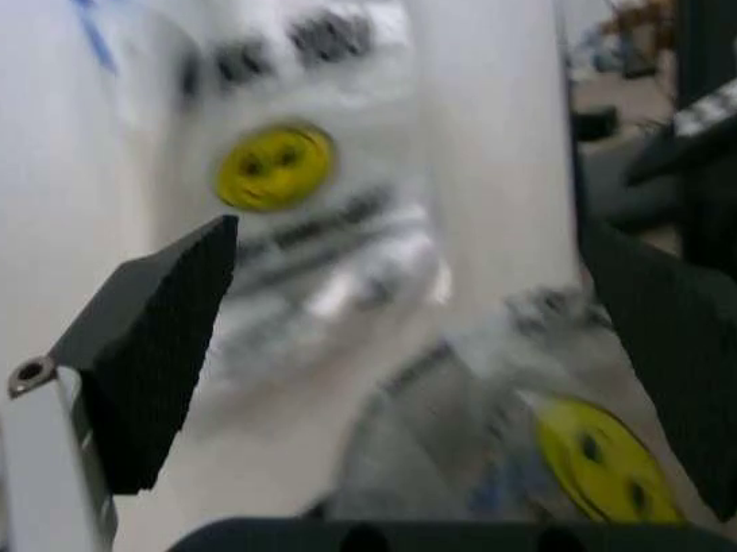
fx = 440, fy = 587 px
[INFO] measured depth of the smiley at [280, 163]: 446 mm
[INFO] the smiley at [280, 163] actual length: 120 mm
